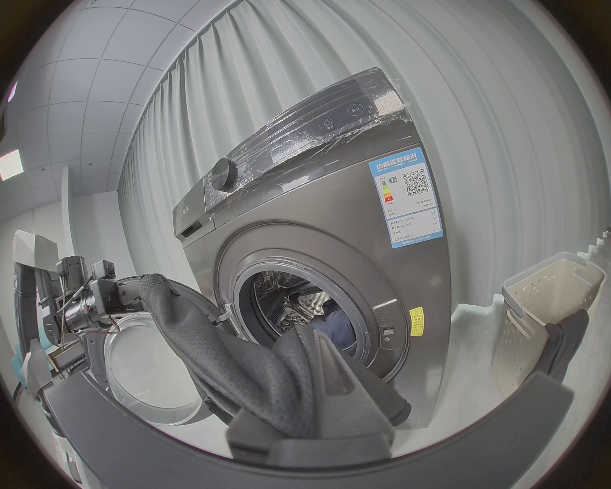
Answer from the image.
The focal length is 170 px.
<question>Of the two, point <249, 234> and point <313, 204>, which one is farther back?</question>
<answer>point <249, 234></answer>
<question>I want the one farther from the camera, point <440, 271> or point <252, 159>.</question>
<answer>point <252, 159></answer>
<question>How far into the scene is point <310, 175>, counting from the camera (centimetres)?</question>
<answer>about 21.3 centimetres</answer>
